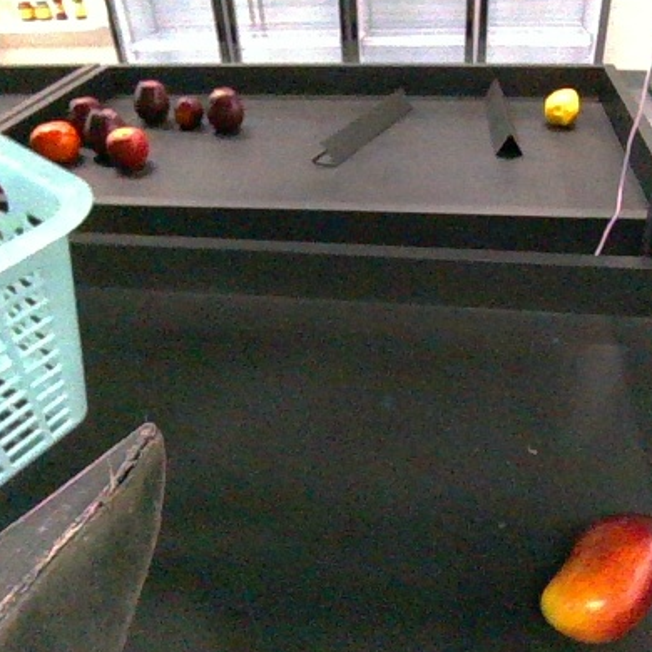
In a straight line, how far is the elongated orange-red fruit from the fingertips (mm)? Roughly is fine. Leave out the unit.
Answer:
418
